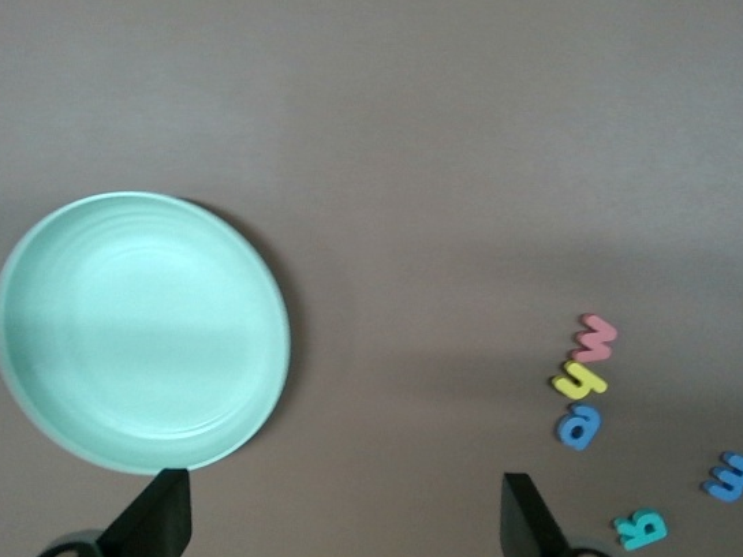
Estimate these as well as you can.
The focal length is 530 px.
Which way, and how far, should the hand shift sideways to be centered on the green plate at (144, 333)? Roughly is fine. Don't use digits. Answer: left: one hundred sixty millimetres
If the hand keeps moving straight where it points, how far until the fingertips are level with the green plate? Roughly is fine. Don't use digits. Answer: two hundred nineteen millimetres
